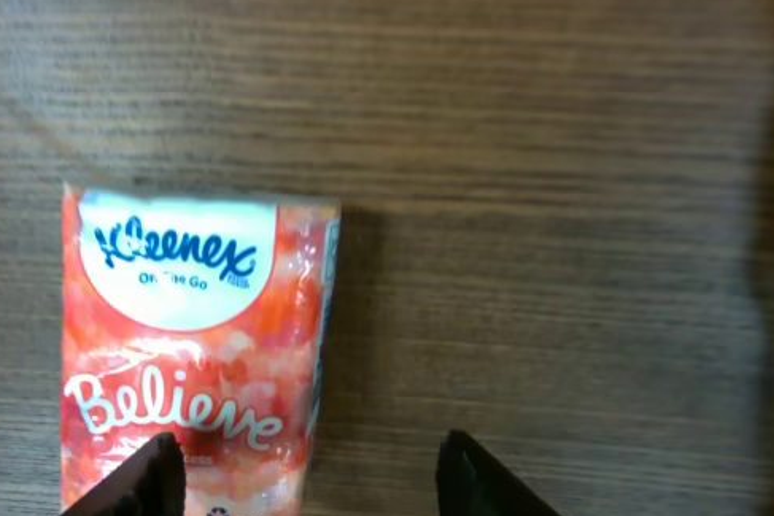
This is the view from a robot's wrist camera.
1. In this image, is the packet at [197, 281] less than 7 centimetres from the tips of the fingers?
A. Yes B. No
A.
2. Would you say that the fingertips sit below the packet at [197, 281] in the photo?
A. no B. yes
B.
